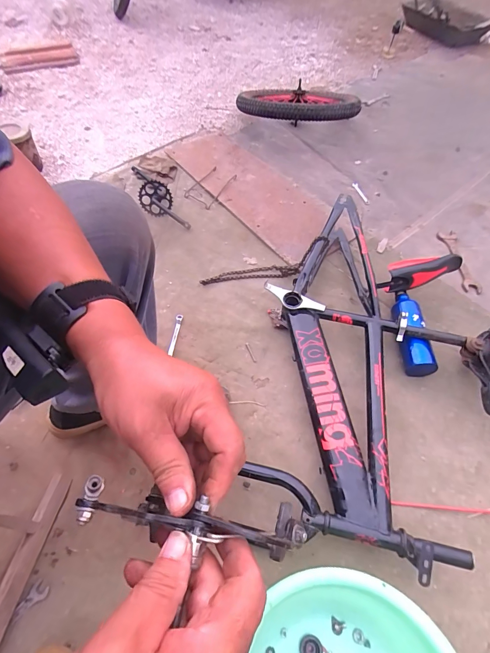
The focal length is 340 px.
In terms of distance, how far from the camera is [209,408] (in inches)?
9.00

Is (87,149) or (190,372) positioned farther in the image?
(87,149)

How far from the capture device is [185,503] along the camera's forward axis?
0.685 feet

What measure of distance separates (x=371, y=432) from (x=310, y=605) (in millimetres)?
307

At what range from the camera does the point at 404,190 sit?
113.3cm

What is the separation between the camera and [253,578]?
0.187m

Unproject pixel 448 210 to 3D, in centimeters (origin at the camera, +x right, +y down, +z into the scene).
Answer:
(63.4, -36.0, 104.8)

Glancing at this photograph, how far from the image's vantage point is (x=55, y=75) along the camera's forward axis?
161.6cm

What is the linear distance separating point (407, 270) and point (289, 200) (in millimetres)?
478

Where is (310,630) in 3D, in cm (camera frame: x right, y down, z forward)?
(10.8, 50.0, 55.3)

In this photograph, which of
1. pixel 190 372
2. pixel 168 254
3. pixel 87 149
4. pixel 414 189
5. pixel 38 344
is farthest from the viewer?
pixel 87 149

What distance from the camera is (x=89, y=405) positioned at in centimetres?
60.6

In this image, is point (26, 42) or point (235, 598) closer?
point (235, 598)

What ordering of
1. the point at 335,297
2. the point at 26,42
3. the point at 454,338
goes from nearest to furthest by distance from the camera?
the point at 454,338, the point at 335,297, the point at 26,42

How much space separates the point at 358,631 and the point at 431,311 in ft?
2.333

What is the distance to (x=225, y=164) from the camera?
1.218m

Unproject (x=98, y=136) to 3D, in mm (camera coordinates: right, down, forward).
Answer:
(-585, -759, 1344)

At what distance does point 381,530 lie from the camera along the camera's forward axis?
58.0 centimetres

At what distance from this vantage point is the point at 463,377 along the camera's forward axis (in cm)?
80.3

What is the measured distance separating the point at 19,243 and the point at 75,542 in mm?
578

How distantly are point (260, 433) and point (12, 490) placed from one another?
0.504m

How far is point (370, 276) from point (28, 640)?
37.46 inches

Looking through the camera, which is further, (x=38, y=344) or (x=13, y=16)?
(x=13, y=16)
